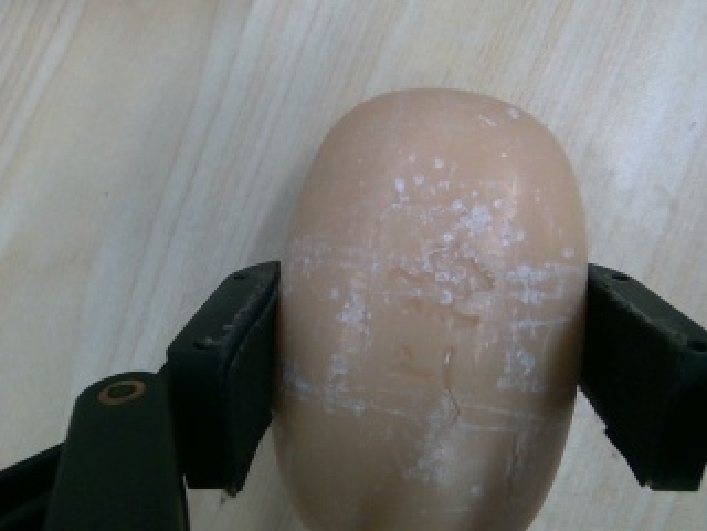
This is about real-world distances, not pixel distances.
**Let me check the distance from the spot at (239, 428) to the spot at (533, 91).**
About 4.0 inches.

**Camera distance of the spot at (111, 233)?**
About 4.9 inches.

**How far does the camera sit from the spot at (681, 332)?**
About 2.6 inches.

